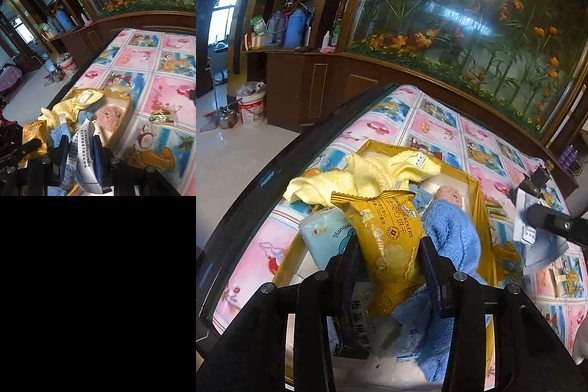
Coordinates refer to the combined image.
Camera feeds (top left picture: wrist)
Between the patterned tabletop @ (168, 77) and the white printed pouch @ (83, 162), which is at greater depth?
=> the patterned tabletop
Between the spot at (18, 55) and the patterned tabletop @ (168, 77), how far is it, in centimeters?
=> 434.9 cm
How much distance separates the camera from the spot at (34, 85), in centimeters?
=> 256.9 cm
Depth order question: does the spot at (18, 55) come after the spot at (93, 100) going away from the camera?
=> yes
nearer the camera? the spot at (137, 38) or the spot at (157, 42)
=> the spot at (157, 42)
